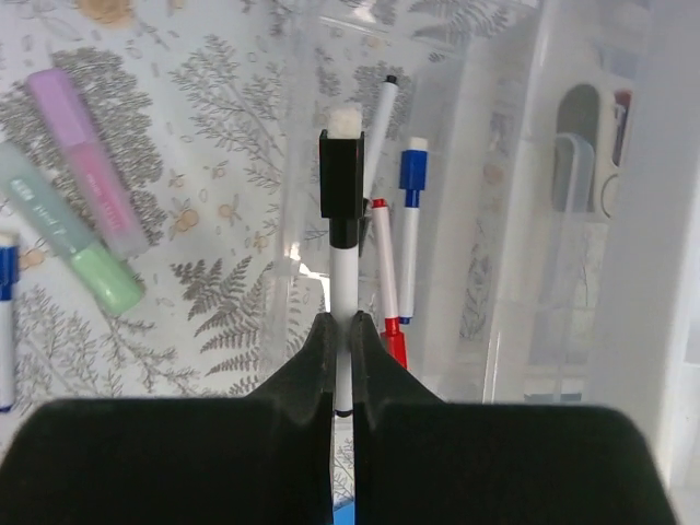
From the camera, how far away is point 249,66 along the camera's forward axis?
0.29m

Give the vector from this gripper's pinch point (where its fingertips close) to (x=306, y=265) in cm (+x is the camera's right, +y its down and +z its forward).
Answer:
(-3.2, -2.1, 17.6)

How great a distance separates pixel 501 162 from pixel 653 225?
5.56 inches

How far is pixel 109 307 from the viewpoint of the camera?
271 mm

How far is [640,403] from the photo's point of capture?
0.475 feet

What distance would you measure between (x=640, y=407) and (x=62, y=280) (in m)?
0.31

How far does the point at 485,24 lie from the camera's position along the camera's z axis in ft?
1.15

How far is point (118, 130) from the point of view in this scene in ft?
0.90

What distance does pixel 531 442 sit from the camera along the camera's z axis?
1.24 inches

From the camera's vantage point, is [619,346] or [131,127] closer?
[619,346]

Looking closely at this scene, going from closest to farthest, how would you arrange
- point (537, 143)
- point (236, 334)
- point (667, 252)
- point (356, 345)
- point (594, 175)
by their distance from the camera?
point (356, 345), point (667, 252), point (594, 175), point (537, 143), point (236, 334)

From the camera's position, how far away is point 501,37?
260mm

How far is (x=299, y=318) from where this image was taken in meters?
0.33

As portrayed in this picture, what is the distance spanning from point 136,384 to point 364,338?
24.5cm

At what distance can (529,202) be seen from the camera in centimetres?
21.5

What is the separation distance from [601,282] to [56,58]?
0.32m

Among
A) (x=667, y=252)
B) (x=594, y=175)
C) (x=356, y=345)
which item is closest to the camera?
(x=356, y=345)

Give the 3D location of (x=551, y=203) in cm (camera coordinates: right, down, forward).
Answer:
(9.9, -3.1, 21.0)

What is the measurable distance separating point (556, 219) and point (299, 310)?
0.19 meters

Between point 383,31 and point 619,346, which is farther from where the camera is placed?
point 383,31

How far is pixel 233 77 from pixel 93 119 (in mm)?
93

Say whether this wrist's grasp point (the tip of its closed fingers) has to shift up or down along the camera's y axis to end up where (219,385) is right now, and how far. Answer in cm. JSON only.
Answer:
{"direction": "down", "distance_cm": 6.8}

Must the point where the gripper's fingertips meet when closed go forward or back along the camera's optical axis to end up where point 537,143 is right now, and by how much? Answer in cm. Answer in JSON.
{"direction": "forward", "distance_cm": 6.2}

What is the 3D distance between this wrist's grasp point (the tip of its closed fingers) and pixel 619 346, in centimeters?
9.9

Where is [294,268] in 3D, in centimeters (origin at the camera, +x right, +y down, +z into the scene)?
(-4.2, 0.1, 32.3)

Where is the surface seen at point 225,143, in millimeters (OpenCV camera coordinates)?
(-86, -85, 296)

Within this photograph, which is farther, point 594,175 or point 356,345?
point 594,175
